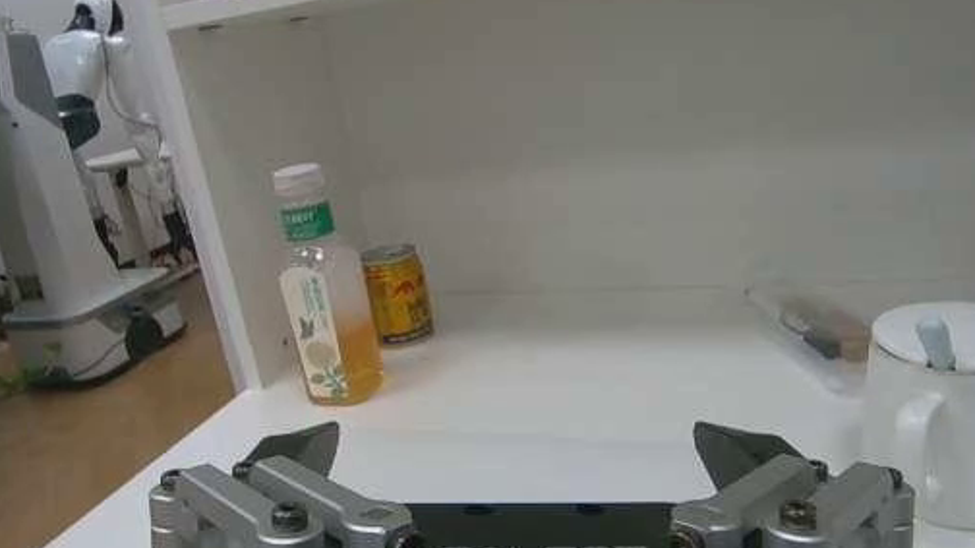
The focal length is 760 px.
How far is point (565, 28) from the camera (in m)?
0.735
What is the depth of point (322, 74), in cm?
82.5
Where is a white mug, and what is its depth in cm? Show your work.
Location: (964, 411)
Opposite edges: (953, 528), (966, 303)
Size in the image = sqrt((966 - 953)^2 + (528 - 303)^2) = 225 px
Physical size ≈ 12.1 cm
Depth = focal length * physical size / size in the image = 760 * 12.1 / 225 = 40.9 cm
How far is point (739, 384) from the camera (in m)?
0.578
